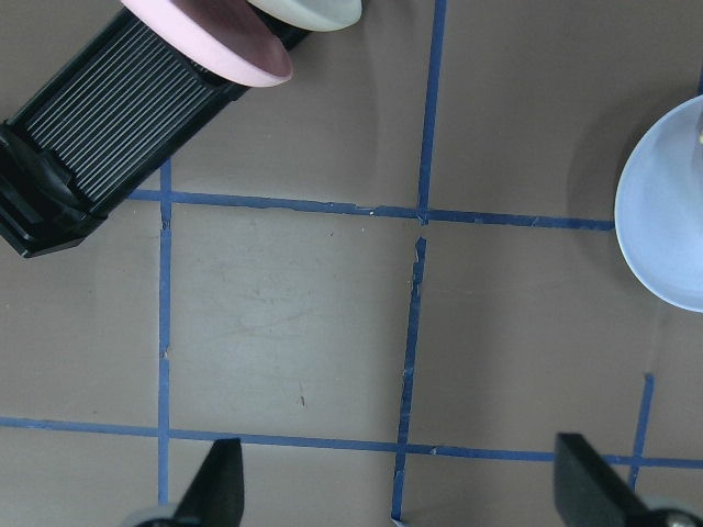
The range from the camera to the spot at (370, 169) is 46 cm.
The image puts the spot at (298, 362) at a depth of 50 cm.
The spot at (159, 355) appears at a camera distance of 49 cm.
The estimated distance from the spot at (633, 105) to the spot at (537, 59) is 10 cm.
Relative to the camera, the spot at (633, 105) sits at a depth of 46 cm.
The spot at (113, 305) sits 49 cm from the camera.
